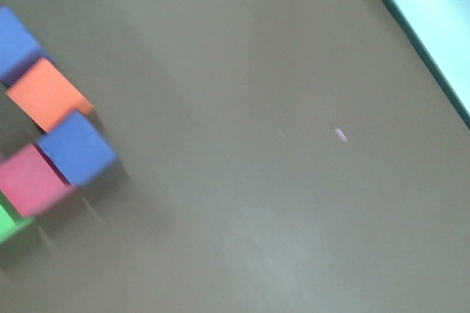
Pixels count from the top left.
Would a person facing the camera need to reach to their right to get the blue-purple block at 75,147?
Yes
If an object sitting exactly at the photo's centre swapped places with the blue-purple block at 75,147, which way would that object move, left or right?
Left
